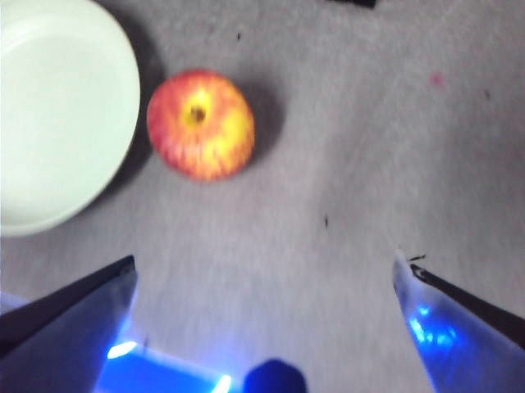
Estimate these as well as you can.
Query: What's the horizontal offset of the plate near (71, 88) from the tool tip in this view?
Result: Left by 169 mm
Query: Is the apple to the gripper's left or to its right?
Result: Left
Query: How far ahead of the fingertips is the plate, measured along the gripper's pointing direction?
Result: Approx. 217 mm
